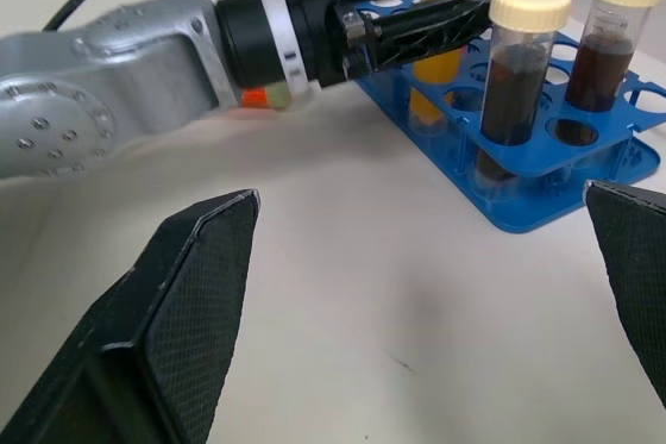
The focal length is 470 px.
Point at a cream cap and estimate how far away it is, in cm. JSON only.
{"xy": [525, 5], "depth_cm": 20.0}
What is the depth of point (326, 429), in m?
0.168
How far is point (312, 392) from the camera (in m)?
0.179
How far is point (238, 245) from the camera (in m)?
0.088
